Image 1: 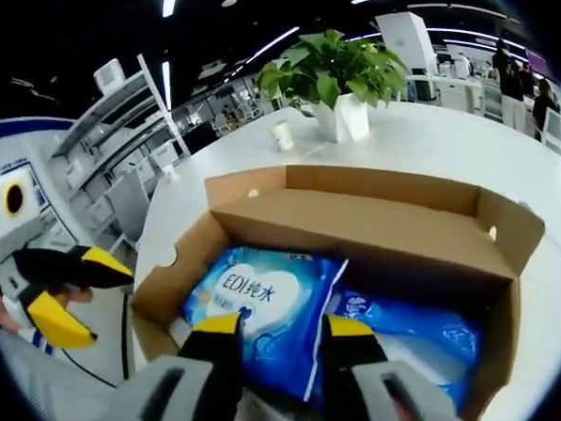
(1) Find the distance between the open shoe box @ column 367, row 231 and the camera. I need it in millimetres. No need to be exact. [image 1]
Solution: About 131 millimeters.
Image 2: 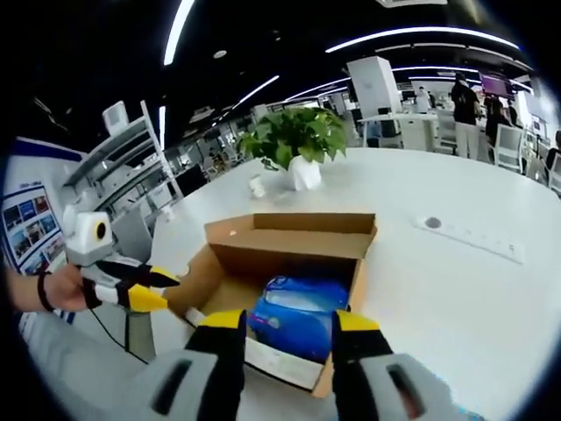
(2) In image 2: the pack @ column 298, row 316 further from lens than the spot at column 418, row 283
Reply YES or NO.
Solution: NO.
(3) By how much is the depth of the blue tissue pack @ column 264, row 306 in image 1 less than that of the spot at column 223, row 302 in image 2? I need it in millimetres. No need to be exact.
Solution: 179 millimeters.
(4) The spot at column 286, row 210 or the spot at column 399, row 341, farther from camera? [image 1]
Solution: The spot at column 286, row 210.
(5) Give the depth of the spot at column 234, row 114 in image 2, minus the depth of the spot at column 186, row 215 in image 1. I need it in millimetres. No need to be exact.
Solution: 4733 millimeters.
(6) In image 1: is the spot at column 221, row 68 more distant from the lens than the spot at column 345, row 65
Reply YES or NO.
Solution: YES.
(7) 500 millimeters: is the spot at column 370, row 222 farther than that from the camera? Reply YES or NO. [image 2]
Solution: NO.
